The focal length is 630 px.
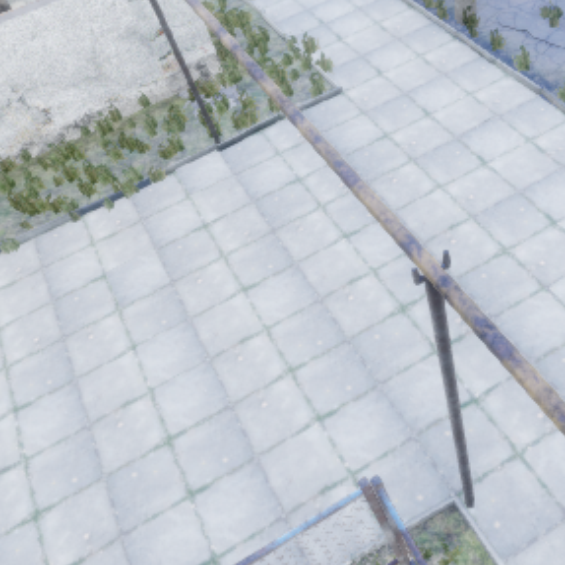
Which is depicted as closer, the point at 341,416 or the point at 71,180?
the point at 341,416

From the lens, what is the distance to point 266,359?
9.95m

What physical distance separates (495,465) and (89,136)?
1194 cm

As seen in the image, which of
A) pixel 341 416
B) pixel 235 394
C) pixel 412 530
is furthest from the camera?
pixel 235 394

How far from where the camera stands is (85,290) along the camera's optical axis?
481 inches

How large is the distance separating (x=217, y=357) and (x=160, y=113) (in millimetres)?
7460

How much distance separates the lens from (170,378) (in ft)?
33.7

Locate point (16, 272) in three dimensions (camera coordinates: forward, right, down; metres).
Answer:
(13.10, -4.84, -0.13)

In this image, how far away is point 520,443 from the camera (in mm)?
7756

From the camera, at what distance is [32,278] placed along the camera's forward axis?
1285cm

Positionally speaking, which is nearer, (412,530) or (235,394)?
(412,530)

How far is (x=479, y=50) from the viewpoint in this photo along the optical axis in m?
13.6

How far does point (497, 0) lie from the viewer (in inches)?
587

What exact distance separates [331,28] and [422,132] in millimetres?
5077

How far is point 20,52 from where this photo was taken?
46.8 feet

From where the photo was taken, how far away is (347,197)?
466 inches

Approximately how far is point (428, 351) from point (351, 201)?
373 centimetres

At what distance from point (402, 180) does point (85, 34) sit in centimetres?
748

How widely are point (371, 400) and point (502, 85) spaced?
7.71 meters

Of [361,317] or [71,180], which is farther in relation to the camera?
[71,180]

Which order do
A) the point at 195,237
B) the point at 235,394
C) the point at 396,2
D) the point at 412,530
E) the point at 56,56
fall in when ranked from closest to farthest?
1. the point at 412,530
2. the point at 235,394
3. the point at 195,237
4. the point at 56,56
5. the point at 396,2

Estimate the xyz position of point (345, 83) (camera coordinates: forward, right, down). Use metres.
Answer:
(14.31, 1.51, -4.40)

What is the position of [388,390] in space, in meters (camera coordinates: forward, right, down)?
(8.91, 1.57, 1.58)
